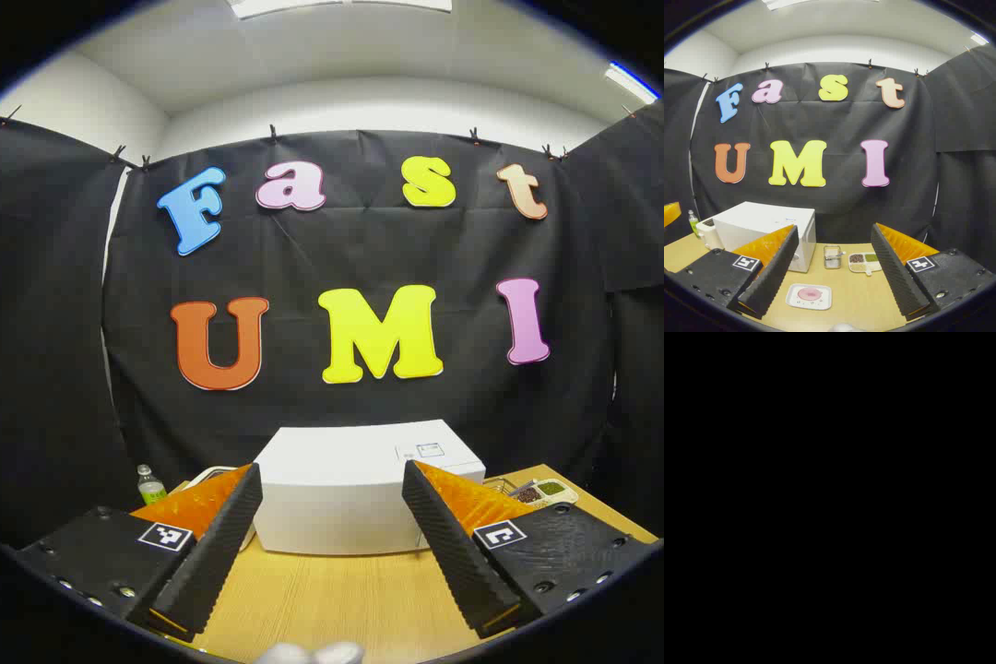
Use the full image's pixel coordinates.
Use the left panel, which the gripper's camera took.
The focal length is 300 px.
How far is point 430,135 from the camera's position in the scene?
0.839 m

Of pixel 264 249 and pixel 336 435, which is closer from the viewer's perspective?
pixel 336 435

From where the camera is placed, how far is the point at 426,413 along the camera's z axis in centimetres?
77.2

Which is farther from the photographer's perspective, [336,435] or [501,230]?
[501,230]

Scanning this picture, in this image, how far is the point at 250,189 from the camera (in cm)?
83.0

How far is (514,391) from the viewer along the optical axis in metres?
0.742

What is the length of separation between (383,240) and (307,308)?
1.044 feet

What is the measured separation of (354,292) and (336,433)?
1.415 feet

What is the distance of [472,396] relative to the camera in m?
0.758

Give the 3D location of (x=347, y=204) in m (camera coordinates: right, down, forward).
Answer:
(0.047, -0.446, 0.829)

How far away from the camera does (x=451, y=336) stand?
0.797 meters

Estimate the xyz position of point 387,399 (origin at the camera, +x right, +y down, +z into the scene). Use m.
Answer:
(0.152, 0.215, 0.790)

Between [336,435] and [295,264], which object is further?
[295,264]

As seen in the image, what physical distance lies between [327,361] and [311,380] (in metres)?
0.074

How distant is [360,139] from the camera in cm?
83.7

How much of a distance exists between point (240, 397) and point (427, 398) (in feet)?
1.721

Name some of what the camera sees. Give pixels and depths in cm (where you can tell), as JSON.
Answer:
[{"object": "white microwave oven", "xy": [346, 494], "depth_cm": 37.0}, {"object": "wooden table", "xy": [332, 600]}, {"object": "small green-labelled bottle", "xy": [149, 484], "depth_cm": 44.1}]

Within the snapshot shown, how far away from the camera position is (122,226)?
2.565 feet
